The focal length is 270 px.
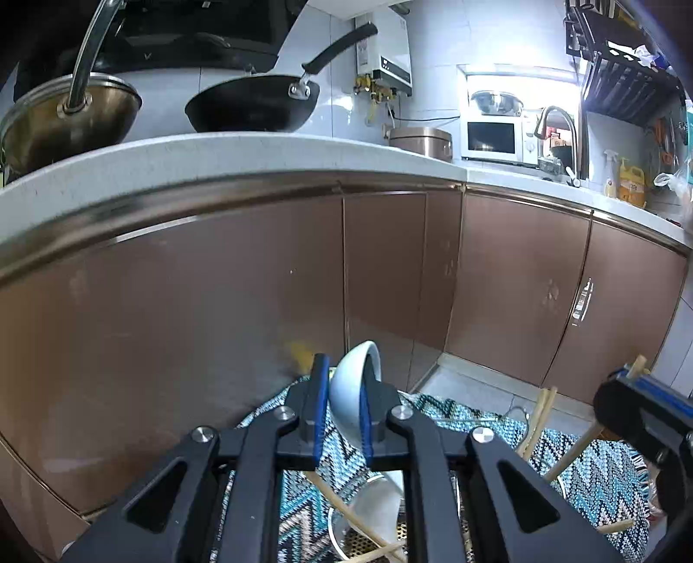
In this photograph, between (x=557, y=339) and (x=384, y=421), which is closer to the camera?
(x=384, y=421)

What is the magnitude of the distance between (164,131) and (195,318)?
0.682m

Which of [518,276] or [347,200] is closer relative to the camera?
[347,200]

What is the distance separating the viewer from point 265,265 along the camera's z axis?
0.302 meters

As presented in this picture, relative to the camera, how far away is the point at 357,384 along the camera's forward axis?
0.100 metres

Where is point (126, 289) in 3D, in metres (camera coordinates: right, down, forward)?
(-0.196, -0.002, 0.183)

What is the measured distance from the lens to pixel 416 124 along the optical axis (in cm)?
126.4

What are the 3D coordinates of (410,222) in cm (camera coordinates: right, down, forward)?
(14.6, -14.8, 54.5)

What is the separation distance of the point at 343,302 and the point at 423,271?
310mm

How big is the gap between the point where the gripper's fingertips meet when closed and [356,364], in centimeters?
2.7

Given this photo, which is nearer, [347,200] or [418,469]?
[418,469]

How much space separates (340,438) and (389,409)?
255 millimetres

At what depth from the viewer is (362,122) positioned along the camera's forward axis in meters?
1.128

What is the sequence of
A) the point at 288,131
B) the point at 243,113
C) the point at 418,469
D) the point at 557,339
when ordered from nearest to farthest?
the point at 418,469, the point at 243,113, the point at 288,131, the point at 557,339

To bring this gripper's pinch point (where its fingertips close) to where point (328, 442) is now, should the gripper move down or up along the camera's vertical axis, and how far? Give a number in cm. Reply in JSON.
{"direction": "down", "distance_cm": 15.0}

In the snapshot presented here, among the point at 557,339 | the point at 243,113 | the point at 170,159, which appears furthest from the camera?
the point at 557,339

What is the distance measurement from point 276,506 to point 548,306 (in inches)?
37.44

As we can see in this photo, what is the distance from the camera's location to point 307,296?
369mm

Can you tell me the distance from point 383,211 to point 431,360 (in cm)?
68.0

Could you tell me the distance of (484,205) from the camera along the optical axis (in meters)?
0.752

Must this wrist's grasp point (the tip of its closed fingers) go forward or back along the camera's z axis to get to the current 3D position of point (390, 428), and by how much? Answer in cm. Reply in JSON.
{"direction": "back", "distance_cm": 5.5}

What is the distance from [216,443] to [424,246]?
63.0 centimetres

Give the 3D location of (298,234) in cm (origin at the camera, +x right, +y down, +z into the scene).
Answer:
(-5.6, -7.2, 32.8)

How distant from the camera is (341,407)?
101 millimetres

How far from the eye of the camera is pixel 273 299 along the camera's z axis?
325 mm

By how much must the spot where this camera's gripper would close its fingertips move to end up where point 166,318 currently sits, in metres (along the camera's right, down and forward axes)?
(-0.175, -0.008, 0.091)

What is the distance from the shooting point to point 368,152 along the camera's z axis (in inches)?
14.71
